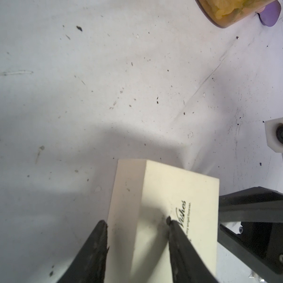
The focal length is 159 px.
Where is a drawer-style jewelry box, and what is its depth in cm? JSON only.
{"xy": [173, 191], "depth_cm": 10.1}
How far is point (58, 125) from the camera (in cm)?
9.8
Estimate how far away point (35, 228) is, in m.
0.089
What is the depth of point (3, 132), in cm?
8.3
